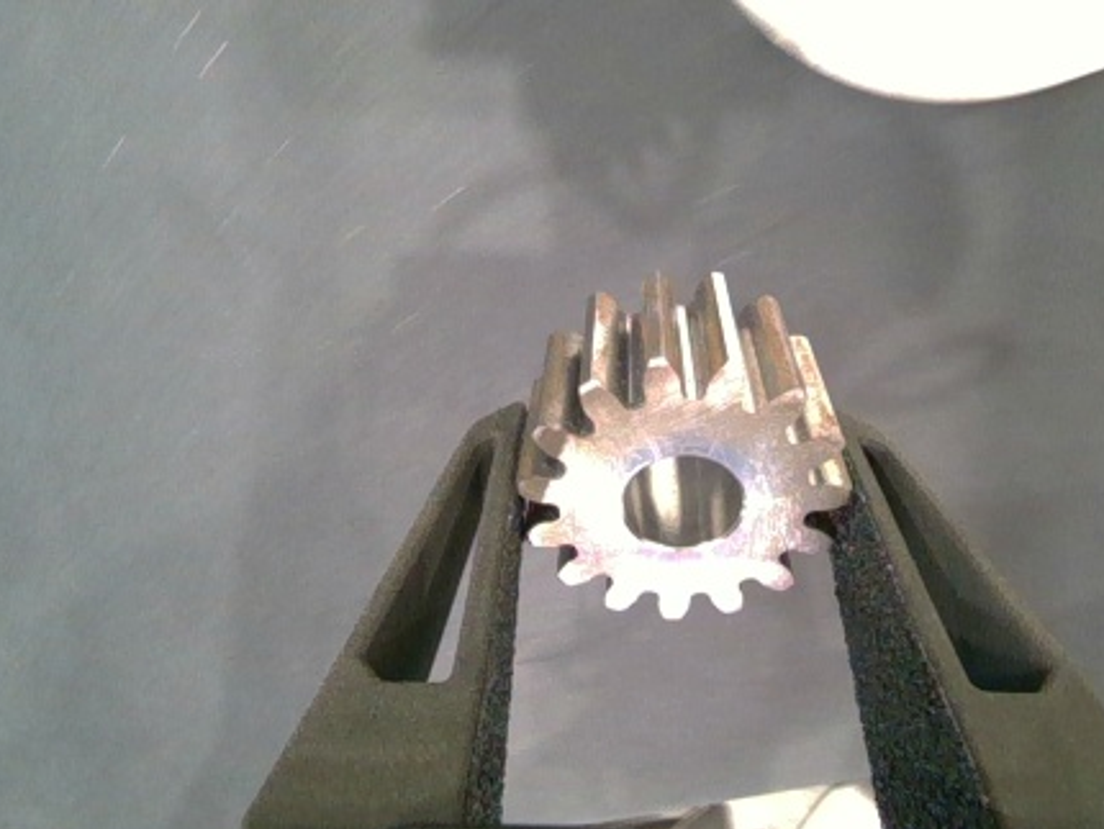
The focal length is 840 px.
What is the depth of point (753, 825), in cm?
40.8
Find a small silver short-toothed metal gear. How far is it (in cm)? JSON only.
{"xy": [684, 465], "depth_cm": 10.7}
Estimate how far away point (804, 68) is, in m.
0.18
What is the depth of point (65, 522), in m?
0.23
